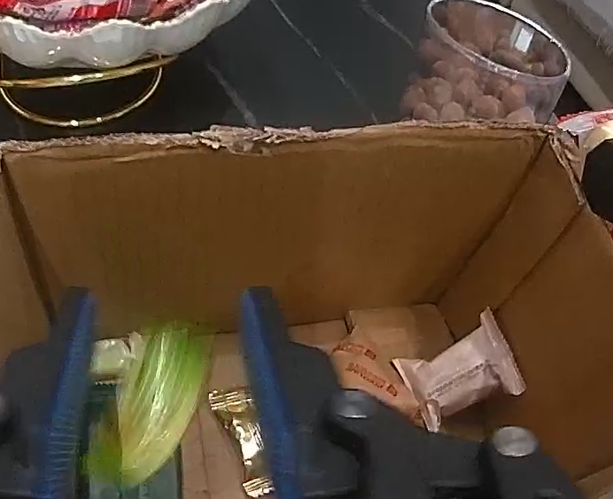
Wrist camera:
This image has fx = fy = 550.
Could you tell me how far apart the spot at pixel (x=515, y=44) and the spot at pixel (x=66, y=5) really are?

293 mm

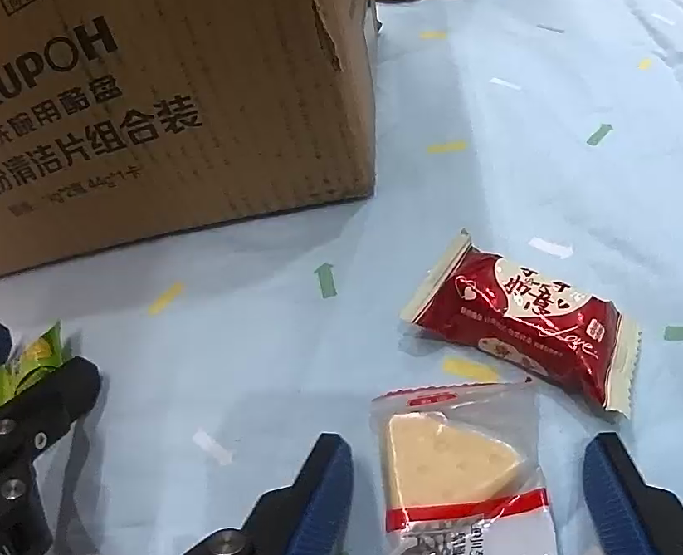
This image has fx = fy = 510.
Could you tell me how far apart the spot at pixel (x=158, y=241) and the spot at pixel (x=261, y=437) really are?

100 mm

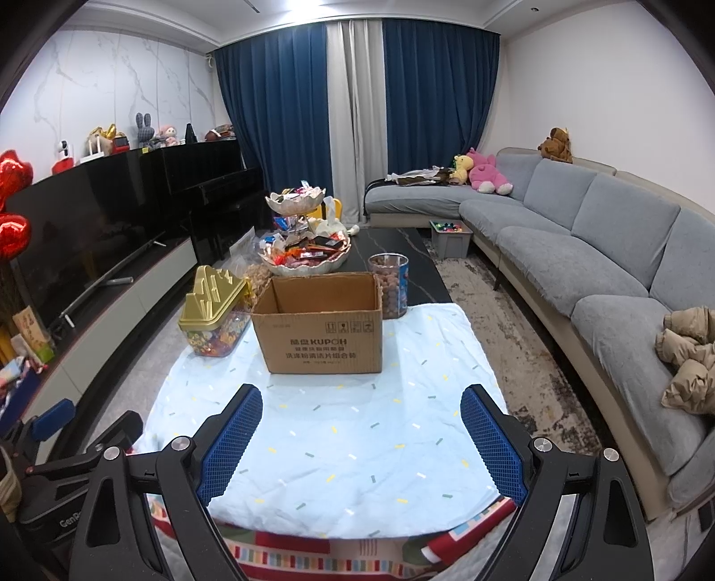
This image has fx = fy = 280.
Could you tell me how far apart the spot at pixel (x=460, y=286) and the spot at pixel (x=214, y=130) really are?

2687 mm

